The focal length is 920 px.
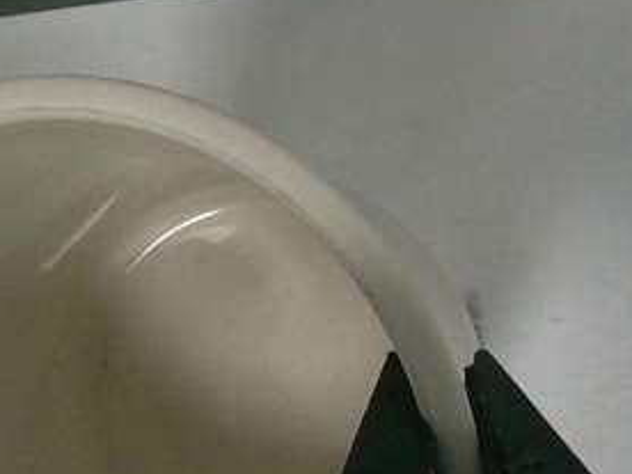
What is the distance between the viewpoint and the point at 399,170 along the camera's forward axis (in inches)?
8.85

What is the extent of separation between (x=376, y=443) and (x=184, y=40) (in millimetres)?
175

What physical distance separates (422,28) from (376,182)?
41 millimetres

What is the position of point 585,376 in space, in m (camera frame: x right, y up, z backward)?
(0.062, -0.032, -0.212)

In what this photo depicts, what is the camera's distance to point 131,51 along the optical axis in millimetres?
241

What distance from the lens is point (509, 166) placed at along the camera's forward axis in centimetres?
22.0

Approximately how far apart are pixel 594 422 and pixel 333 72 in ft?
0.344

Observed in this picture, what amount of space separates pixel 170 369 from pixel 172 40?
0.343 ft

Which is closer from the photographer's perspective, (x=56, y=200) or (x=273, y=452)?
(x=56, y=200)

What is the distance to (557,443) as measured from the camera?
0.269 ft

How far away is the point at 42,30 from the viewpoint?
0.246m

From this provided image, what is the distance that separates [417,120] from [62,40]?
0.325 feet

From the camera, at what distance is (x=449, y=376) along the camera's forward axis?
0.287 ft

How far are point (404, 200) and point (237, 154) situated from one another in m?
0.135

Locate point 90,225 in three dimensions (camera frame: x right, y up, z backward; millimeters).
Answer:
(-38, 2, -155)

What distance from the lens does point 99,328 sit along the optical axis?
0.547 ft

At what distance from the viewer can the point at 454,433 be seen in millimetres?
86

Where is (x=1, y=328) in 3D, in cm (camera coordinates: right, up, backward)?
(-5.0, -1.4, -14.8)

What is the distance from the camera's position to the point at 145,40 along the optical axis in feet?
0.790
